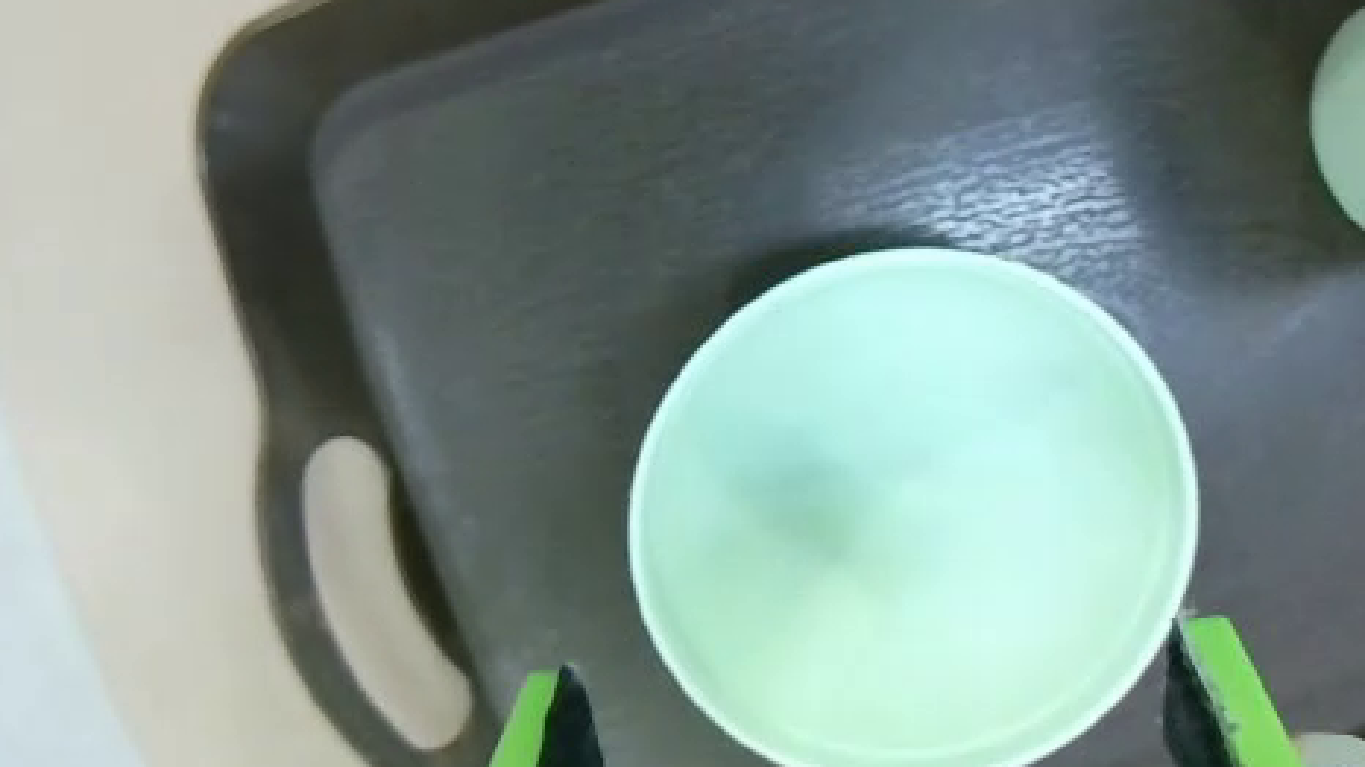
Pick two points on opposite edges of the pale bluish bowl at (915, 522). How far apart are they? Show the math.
True size ≈ 12.3 cm
Edges: (631, 519), (1196, 519)
Size in the image = 1196 − 631 = 565 px
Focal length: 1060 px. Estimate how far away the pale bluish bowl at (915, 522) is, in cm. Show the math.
Distance from the camera = focal length × true size ÷ size in the image = 1060 × 12.3 ÷ 565 = 23.1 cm
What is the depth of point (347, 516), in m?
0.25
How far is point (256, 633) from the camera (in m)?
0.25
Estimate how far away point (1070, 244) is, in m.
0.27
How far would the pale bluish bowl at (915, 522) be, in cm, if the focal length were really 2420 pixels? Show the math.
Distance from the camera = focal length × true size ÷ size in the image = 2420 × 12.3 ÷ 565 = 52.7 cm
